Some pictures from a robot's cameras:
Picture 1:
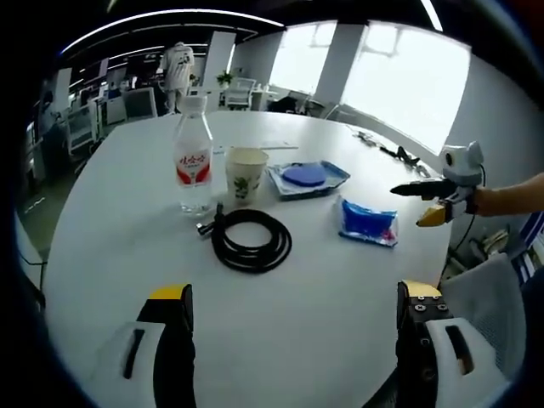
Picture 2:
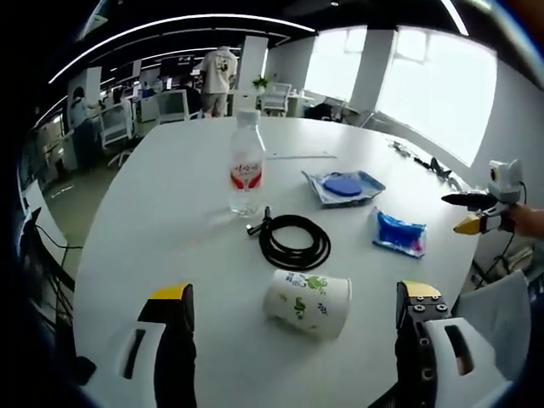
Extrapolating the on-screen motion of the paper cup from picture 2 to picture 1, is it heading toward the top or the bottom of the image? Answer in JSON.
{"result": "the top"}

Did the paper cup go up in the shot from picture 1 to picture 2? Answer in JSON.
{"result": "no"}

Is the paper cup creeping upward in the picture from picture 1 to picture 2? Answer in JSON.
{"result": "no"}

